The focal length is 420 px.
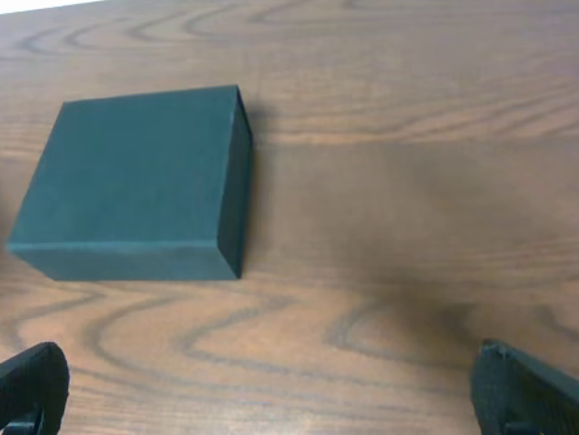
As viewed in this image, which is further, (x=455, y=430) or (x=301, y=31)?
(x=301, y=31)

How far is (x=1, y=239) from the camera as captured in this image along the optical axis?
46.9cm

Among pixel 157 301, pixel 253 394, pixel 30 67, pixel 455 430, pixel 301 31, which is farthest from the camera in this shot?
pixel 30 67

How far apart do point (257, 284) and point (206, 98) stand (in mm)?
193

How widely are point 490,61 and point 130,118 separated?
0.418m

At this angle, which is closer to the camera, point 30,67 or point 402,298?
point 402,298

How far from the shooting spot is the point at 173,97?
42.7 cm

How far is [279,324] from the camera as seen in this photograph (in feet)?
1.252

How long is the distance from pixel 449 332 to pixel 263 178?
240 millimetres

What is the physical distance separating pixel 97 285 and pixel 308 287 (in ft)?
0.719

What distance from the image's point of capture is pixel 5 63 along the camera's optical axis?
25.37 inches

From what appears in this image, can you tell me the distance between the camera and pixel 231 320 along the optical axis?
38.8 centimetres

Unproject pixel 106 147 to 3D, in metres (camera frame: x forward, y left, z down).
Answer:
(0.405, 0.182, -0.069)

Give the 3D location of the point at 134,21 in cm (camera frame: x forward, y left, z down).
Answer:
(65.2, 24.7, -31.3)

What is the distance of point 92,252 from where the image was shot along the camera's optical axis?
0.355m

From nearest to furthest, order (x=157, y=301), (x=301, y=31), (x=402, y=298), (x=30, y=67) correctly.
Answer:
(x=402, y=298)
(x=157, y=301)
(x=301, y=31)
(x=30, y=67)

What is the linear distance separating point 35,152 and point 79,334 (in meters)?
0.275

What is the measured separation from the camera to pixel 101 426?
355mm

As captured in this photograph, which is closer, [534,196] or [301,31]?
[534,196]

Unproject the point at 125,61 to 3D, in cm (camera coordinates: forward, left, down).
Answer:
(60.3, 24.2, -23.0)

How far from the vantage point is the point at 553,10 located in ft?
1.754

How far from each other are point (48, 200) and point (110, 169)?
6.4 centimetres

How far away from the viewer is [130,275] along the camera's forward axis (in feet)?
1.325
